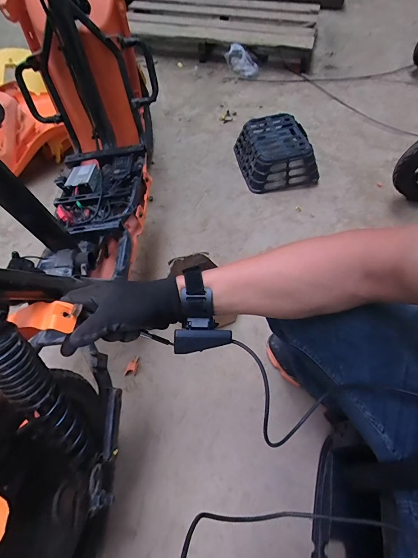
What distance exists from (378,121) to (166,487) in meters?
1.57

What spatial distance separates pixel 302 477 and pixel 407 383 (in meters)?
0.42

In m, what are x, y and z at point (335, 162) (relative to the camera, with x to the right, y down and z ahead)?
(0.492, -0.453, 1.195)

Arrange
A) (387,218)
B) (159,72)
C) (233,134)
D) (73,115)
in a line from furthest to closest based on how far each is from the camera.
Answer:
1. (159,72)
2. (233,134)
3. (387,218)
4. (73,115)

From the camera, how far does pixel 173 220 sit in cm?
106.3

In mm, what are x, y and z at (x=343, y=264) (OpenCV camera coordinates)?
(138, -15, 315)

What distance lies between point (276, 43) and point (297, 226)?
3.871 feet

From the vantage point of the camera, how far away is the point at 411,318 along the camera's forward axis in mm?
384

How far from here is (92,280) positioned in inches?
18.87

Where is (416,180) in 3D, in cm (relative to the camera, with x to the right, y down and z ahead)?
(68.3, -32.3, 100.8)

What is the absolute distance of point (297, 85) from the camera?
4.962 feet

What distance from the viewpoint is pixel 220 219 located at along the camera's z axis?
1.05 meters

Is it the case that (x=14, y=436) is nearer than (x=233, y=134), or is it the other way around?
(x=14, y=436)

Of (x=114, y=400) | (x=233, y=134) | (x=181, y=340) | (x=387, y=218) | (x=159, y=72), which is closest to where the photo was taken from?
(x=181, y=340)

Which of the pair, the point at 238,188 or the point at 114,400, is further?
the point at 238,188

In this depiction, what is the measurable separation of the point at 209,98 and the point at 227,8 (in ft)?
3.60

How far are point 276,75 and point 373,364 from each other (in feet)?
5.53

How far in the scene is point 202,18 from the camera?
1727 millimetres

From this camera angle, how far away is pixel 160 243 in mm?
1012

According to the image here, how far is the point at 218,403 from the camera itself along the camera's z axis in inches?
29.44

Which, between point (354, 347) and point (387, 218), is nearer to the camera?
point (354, 347)

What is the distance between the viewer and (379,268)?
302 millimetres

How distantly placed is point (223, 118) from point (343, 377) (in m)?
1.31
